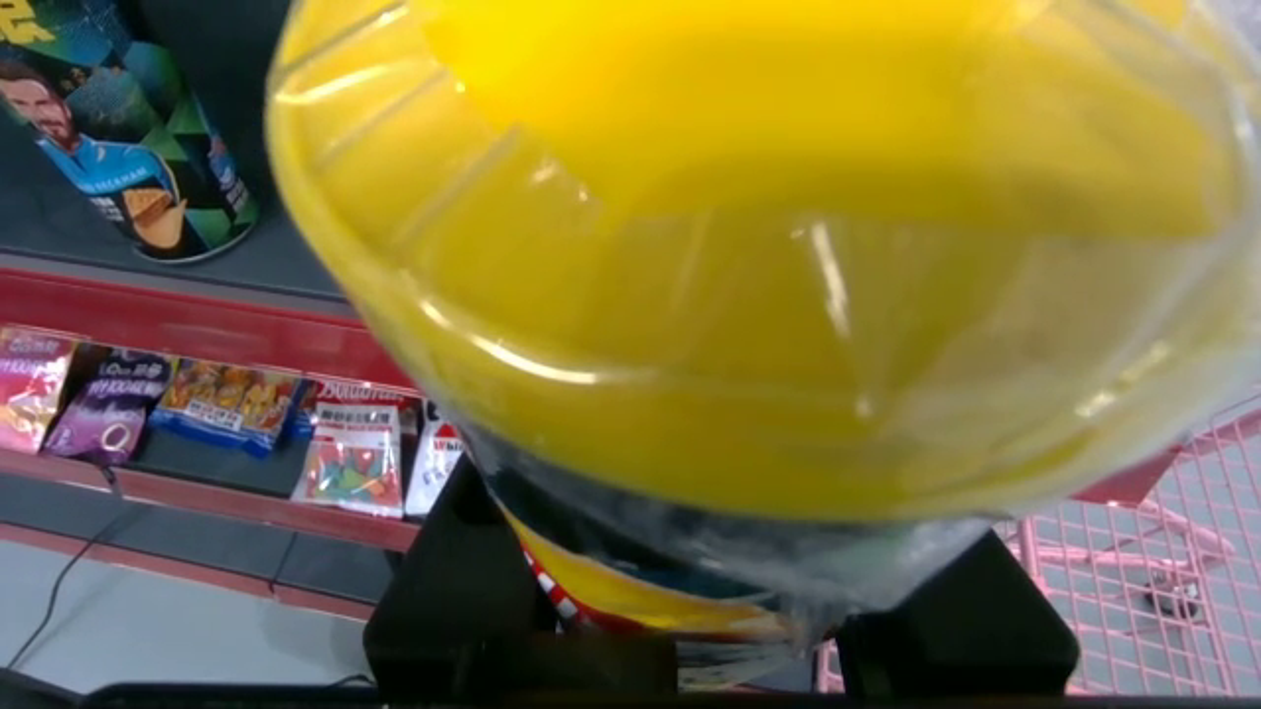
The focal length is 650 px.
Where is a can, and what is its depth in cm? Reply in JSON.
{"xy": [93, 87], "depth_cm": 25.7}
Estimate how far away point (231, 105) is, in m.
0.374
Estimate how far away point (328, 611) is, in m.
1.068
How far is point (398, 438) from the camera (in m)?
0.720
